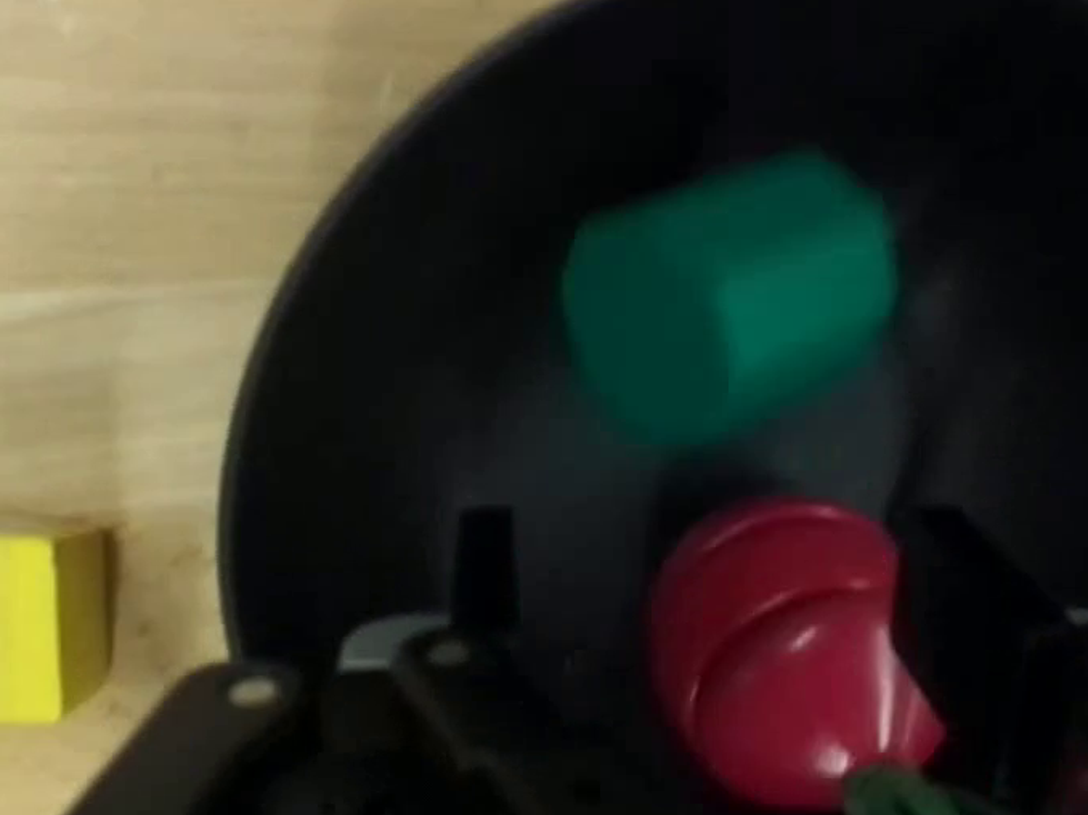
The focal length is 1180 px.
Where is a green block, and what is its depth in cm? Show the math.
Pixel: (726, 291)
Opposite edges: (575, 355), (893, 249)
Apparent size = √((893 − 575)² + (355 − 249)²) = 335 px
Physical size ≈ 5.5 cm
Distance from the camera = focal length × physical size ÷ apparent size = 1180 × 5.5 ÷ 335 = 19.4 cm
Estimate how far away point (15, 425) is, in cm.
21.7
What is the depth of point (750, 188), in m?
0.188
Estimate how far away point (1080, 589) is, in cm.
21.7
